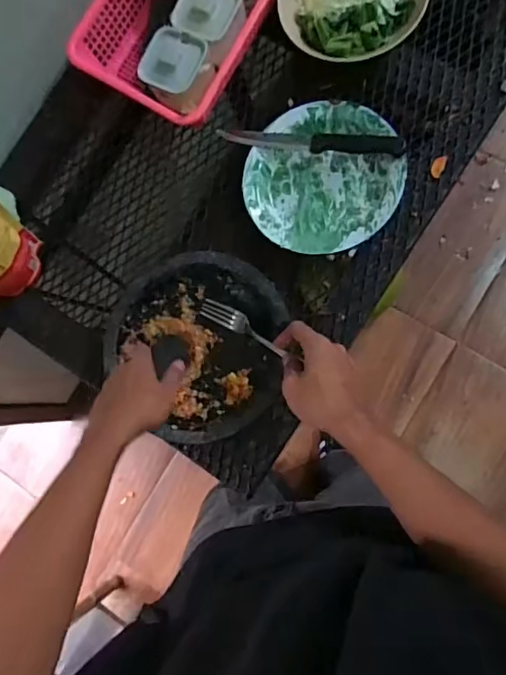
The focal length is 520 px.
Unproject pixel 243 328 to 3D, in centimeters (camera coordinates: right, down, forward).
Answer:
(-1.2, -1.1, 63.5)

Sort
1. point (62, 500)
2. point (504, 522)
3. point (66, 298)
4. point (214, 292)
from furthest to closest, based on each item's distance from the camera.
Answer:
point (504, 522) → point (66, 298) → point (214, 292) → point (62, 500)

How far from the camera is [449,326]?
55.78 inches

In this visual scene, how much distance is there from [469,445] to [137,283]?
1.055 metres

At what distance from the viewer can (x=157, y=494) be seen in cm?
150.6

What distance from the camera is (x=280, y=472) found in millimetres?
1417

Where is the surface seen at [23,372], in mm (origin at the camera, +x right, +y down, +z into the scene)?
(-477, 74, 1086)

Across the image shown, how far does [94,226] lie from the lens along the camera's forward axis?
2.551 feet

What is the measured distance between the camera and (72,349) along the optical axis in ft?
2.540

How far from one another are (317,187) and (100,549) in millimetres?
1230

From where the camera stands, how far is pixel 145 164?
0.790 metres

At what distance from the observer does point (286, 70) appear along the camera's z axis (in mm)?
749

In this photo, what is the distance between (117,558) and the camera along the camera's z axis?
1488mm

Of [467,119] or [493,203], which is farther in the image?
[493,203]

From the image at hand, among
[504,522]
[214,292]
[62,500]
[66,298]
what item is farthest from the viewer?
[504,522]

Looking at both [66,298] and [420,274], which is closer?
[66,298]

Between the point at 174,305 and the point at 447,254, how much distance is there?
0.957 metres

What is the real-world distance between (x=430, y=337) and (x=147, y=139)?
3.093ft

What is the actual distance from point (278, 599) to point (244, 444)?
0.334 metres

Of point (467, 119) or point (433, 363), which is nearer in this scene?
point (467, 119)

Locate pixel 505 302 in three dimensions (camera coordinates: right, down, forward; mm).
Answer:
(672, -92, 1391)

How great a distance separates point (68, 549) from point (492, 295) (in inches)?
50.96

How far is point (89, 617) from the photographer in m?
1.316
